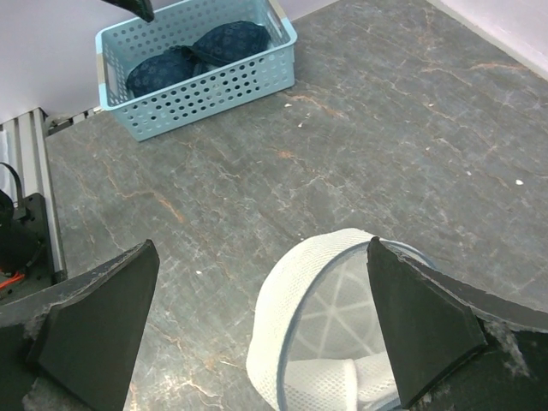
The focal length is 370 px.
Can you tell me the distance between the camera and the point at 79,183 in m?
0.556

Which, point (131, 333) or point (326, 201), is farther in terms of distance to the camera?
point (326, 201)

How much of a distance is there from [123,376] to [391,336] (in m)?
0.087

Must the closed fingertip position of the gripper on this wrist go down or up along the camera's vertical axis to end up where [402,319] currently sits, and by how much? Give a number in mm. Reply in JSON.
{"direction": "down", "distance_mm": 18}

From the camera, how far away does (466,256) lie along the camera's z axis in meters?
0.409

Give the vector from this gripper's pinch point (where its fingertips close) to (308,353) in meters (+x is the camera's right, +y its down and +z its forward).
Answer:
(0.041, 0.136, 0.233)

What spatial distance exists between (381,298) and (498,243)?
34.8 cm

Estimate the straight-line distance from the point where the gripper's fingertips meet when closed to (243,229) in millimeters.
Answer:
323

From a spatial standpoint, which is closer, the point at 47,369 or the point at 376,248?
the point at 47,369

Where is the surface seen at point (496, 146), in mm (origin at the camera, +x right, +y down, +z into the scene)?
(283, -75, 475)

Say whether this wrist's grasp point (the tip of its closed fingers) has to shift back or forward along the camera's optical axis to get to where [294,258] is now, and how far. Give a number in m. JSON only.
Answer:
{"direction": "forward", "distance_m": 0.209}

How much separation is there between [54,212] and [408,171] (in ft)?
1.650

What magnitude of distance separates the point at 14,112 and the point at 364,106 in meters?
0.619

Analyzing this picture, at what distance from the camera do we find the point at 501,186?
0.445m

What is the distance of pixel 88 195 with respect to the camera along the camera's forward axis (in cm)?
54.1

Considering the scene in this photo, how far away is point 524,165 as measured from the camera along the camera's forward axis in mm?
455

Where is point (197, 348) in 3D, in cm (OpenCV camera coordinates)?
(-8.4, 15.6, 40.2)

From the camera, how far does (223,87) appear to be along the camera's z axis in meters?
0.543

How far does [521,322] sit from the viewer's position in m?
0.071

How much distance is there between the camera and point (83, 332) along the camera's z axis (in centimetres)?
8.8

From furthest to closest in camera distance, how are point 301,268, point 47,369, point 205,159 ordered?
point 205,159, point 301,268, point 47,369

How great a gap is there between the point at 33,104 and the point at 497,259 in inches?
30.35

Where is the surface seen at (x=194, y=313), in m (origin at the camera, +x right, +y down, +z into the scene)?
(-0.091, 0.125, 0.423)

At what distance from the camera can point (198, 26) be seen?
660mm

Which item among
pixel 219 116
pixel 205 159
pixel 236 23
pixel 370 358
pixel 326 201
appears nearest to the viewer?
pixel 370 358

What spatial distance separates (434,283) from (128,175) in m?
0.526

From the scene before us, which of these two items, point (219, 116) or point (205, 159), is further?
point (219, 116)
